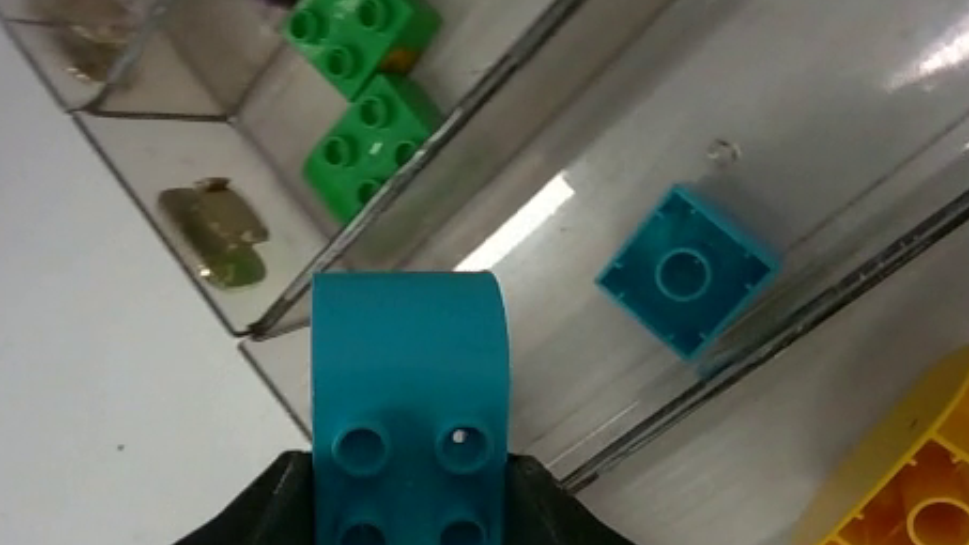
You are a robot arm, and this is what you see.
(1) If the image were mirrored left-to-right, which side would the orange brick located at 940,509 be on relative to the teal brick located at 407,413, left or right?
Solution: left
(2) Which direction, left or right, is a sideways-moving arm going if it passes over the orange brick located at 940,509 before the teal brick located at 407,413?
Solution: left
